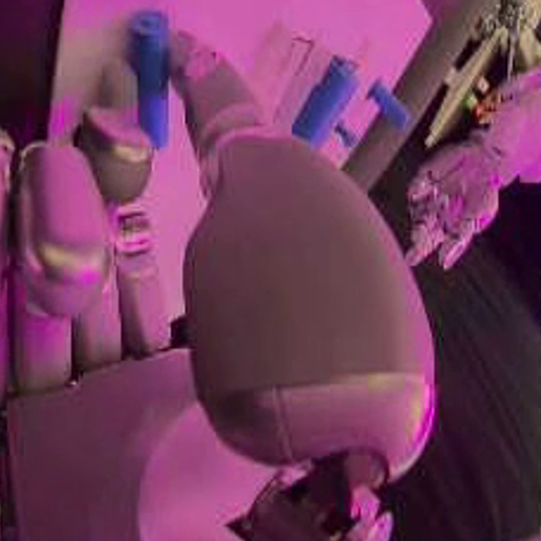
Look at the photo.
<question>Depth to the surface at <65, 86>, please. Give it in cm.</question>
<answer>9.5 cm.</answer>
<question>If I'm looking through this camera, how far away is the surface at <283, 24>, in cm?</question>
<answer>16.2 cm.</answer>
<question>If you measured straight from the surface at <112, 8> to the surface at <46, 53> with a ruler, what would you get, in cm?</question>
<answer>2.8 cm.</answer>
<question>nearer the camera? the surface at <5, 8> or the surface at <288, 81></question>
<answer>The surface at <5, 8>.</answer>
<question>Distance from camera: which is greater, the surface at <259, 65> or the surface at <46, 53>?</question>
<answer>The surface at <259, 65>.</answer>
<question>Depth reading at the surface at <112, 8>, in cm?</question>
<answer>8.8 cm.</answer>
<question>Any idea how far the surface at <288, 81> is from the surface at <259, 65>, in cm?</question>
<answer>3.2 cm.</answer>
<question>How far is the surface at <65, 86> away from the surface at <283, 24>, in cm?</question>
<answer>12.4 cm.</answer>
